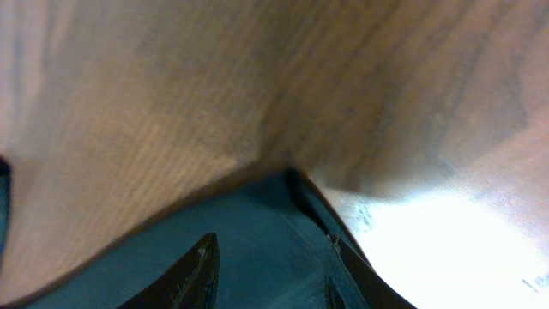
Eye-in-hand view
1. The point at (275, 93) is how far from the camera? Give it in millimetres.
118 mm
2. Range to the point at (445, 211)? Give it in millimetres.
106 mm
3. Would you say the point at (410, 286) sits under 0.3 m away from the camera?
Yes
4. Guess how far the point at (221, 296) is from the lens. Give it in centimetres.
15.3 cm
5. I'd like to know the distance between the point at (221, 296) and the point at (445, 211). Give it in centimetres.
12.0 cm
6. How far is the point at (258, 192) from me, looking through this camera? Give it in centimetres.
13.2 cm
